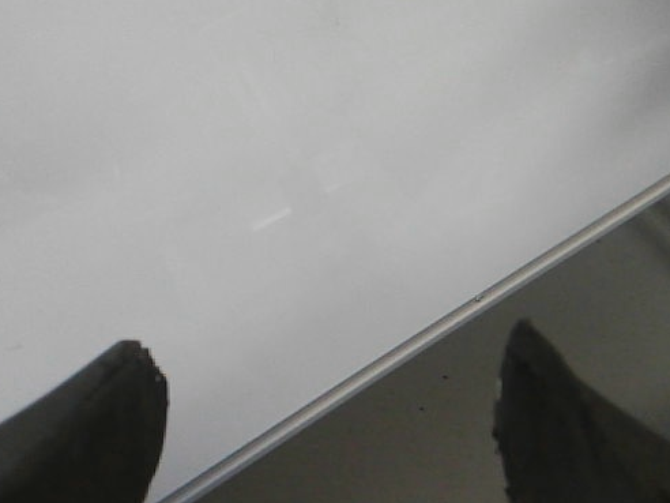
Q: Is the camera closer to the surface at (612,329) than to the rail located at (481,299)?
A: No
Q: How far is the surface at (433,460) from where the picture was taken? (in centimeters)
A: Roughly 110.0 cm
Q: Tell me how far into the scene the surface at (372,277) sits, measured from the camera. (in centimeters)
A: Roughly 43.6 cm
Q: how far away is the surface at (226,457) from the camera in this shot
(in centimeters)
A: Roughly 45.1 cm
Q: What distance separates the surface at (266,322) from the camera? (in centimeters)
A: Roughly 41.2 cm
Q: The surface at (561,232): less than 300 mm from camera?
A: No
